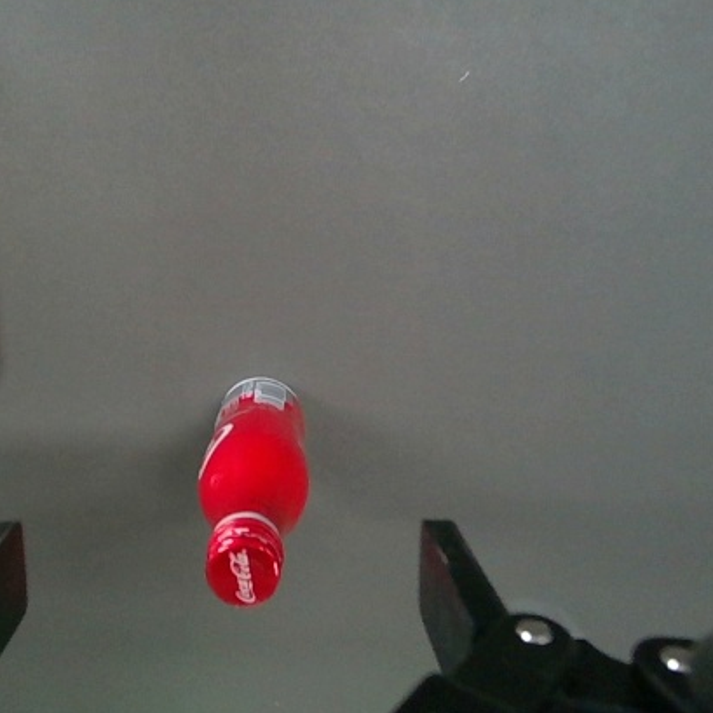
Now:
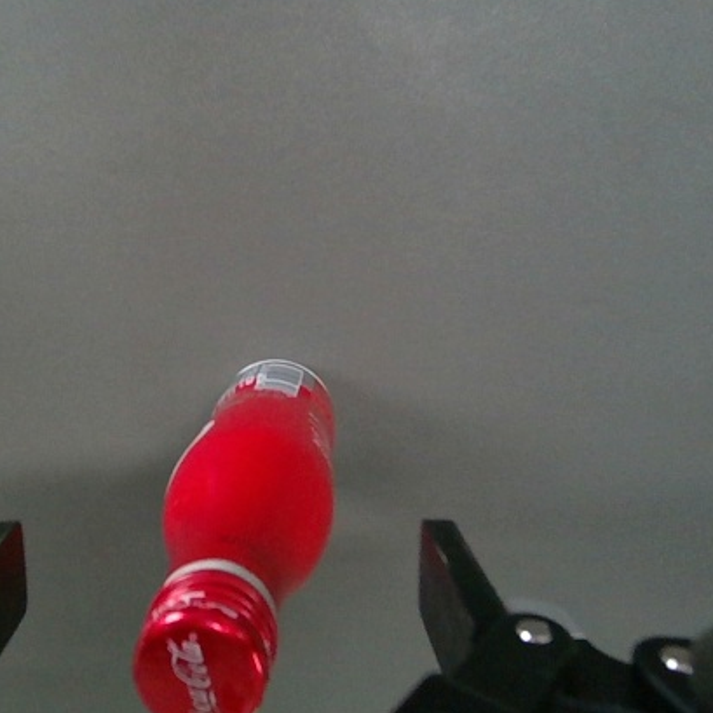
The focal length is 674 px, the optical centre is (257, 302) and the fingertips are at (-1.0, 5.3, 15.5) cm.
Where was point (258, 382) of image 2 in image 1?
[256, 396]
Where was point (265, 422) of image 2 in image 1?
[268, 430]
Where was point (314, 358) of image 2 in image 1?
[292, 378]
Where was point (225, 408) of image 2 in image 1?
[236, 415]
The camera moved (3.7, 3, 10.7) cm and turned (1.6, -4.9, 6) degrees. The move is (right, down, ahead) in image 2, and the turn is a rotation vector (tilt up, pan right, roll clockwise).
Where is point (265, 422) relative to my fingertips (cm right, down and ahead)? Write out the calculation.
Same point in image 1: (268, 430)
Lens distortion: small
With the camera's turn undone = (268, 430) rotated by (-1.6, 4.9, -6) degrees = (341, 445)
Parallax in x = 341 - 265 = 76 px
Pixels from centre = 341 - 257 = 84 px
Depth = (focal length * move right - pixels from centre * move ahead) / parallax = (674 * 3.7 - 84 * 10.7) / 76 = (2493.8 - 898.8) / 76 = 1595 / 76 = 21.0 cm
Right of the camera = (x - centre x) * depth / focal length = (265 - 257) * 21.0 / 674 = 0.2 cm
Down from the camera = (y - centre y) * depth / focal length = (422 - 302) * 21.0 / 674 = 3.7 cm
Offset = (right, down, depth) - fingertips = (0.2, 3.7, 21.0) - (-1.0, 5.3, 15.5) = (1.2, -1.6, 5.5) cm
If I closed now, would that point be between the fingertips? no
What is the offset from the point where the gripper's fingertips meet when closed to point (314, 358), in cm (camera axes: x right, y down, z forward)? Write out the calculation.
Same point in image 1: (292, 378)
Lens distortion: small
With the camera's turn undone = (292, 378) rotated by (-1.6, 4.9, -6) degrees = (359, 391)
Parallax in x = 359 - 314 = 45 px
Pixels from centre = 359 - 257 = 102 px
Depth = (focal length * move right - pixels from centre * move ahead) / parallax = (674 * 3.7 - 102 * 10.7) / 45 = (2493.8 - 1091.4) / 45 = 1402.4 / 45 = 31.2 cm
Right of the camera = (x - centre x) * depth / focal length = (314 - 257) * 31.2 / 674 = 2.6 cm
Down from the camera = (y - centre y) * depth / focal length = (358 - 302) * 31.2 / 674 = 2.6 cm
Offset = (right, down, depth) - fingertips = (2.6, 2.6, 31.2) - (-1.0, 5.3, 15.5) = (3.6, -2.7, 15.7) cm
If I closed now, would that point be between the fingertips? no
